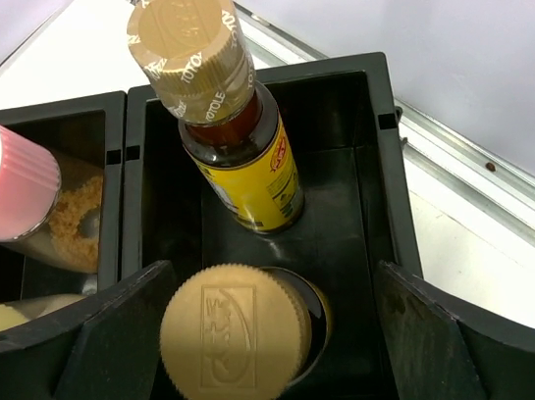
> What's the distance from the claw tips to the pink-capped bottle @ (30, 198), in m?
0.11 m
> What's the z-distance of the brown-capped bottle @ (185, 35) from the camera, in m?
0.09 m
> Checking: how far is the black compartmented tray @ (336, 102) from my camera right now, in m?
0.19 m
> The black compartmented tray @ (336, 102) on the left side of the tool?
Nope
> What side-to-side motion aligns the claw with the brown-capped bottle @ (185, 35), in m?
Left by 0.02 m
